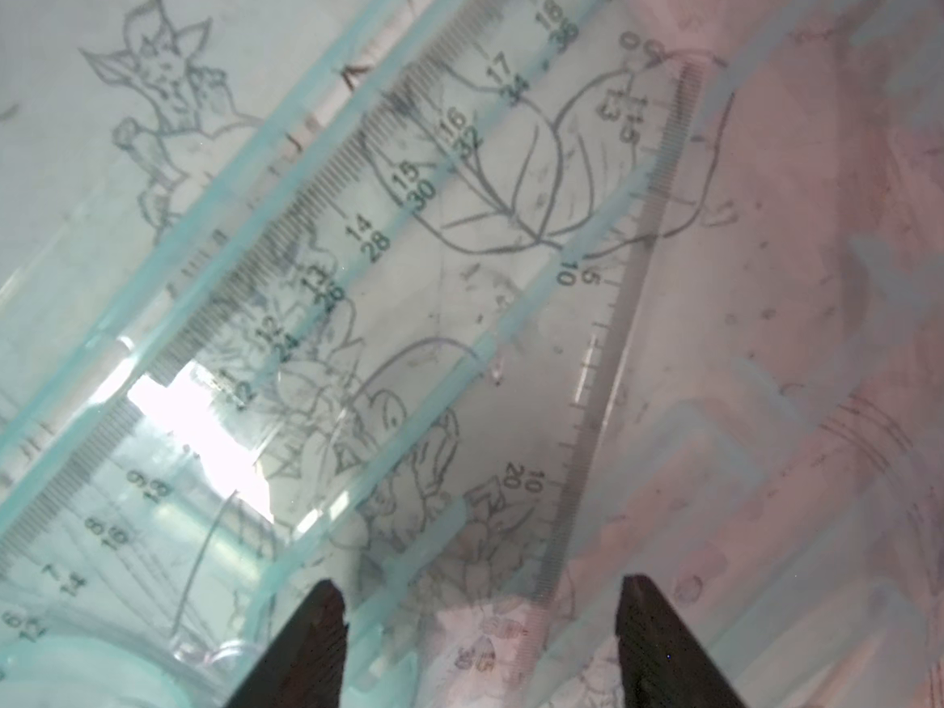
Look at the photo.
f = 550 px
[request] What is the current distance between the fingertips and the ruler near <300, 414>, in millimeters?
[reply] 46 millimeters.
